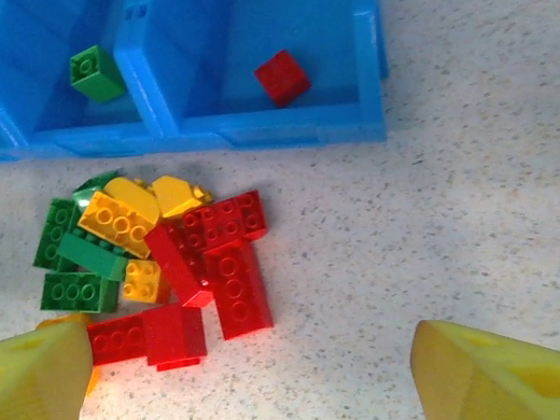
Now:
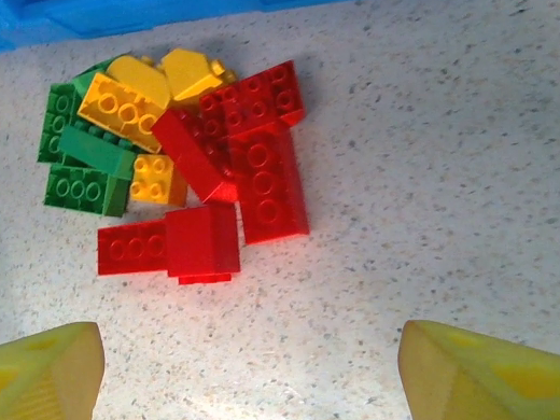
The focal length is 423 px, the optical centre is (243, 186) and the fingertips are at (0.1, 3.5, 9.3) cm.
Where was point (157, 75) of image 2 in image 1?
[148, 196]
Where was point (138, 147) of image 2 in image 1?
[129, 253]
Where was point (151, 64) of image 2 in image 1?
[142, 185]
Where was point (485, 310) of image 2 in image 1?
[408, 389]
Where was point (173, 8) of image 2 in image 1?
[163, 144]
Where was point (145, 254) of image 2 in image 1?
[126, 345]
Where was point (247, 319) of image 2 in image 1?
[222, 402]
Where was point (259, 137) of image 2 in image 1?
[230, 250]
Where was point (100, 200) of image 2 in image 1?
[95, 299]
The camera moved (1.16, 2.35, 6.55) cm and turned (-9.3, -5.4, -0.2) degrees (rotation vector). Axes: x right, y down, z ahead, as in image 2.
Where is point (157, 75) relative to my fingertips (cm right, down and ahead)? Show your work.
Same point in image 1: (148, 196)
Lens distortion: small
Corrected for the turn = (148, 196) rotated by (9.3, 5.4, 0.2) degrees = (189, 127)
Shift in y = 127 - 75 = 52 px
Pixels from centre = 127 - 186 = -59 px
Depth = (focal length * move down - pixels from centre * move ahead) / shift = (423 * 2.35 - (-59) * 6.55) / 52 = (994.05 - (-386.45)) / 52 = 1380.5 / 52 = 26.5 cm
Right of the camera = (x - centre x) * depth / focal length = (157 - 243) * 26.5 / 423 = -5.4 cm
Down from the camera = (y - centre y) * depth / focal length = (75 - 186) * 26.5 / 423 = -7.0 cm
From the fingertips = (right, down, depth) - fingertips = (-5.4, -7.0, 26.5) - (0.1, 3.5, 9.3) = (-5.5, -10.5, 17.2) cm
Between the fingers? no
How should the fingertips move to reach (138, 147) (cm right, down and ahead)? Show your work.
Same point in image 1: (129, 253)
Lens distortion: small
Corrected for the turn = (129, 253) rotated by (9.3, 5.4, 0.2) degrees = (172, 183)
Shift in y = 183 - 147 = 36 px
Pixels from centre = 183 - 186 = -3 px
Depth = (focal length * move down - pixels from centre * move ahead) / shift = (423 * 2.35 - (-3) * 6.55) / 36 = (994.05 - (-19.65)) / 36 = 1013.7 / 36 = 28.2 cm
Right of the camera = (x - centre x) * depth / focal length = (138 - 243) * 28.2 / 423 = -7.0 cm
Down from the camera = (y - centre y) * depth / focal length = (147 - 186) * 28.2 / 423 = -2.6 cm
From the fingertips = (right, down, depth) - fingertips = (-7.0, -2.6, 28.2) - (0.1, 3.5, 9.3) = (-7.1, -6.1, 18.9) cm
Between the fingers? no
